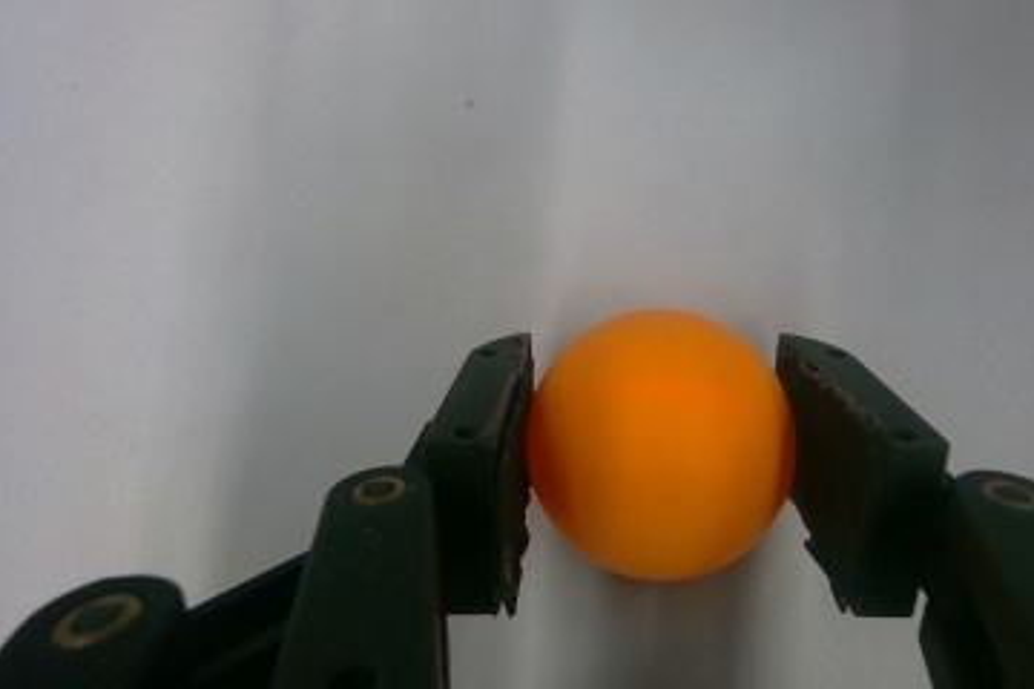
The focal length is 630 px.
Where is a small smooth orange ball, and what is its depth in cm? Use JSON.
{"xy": [662, 426], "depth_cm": 7.1}
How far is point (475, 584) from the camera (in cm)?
6.8
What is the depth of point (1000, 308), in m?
0.115
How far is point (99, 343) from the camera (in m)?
0.127
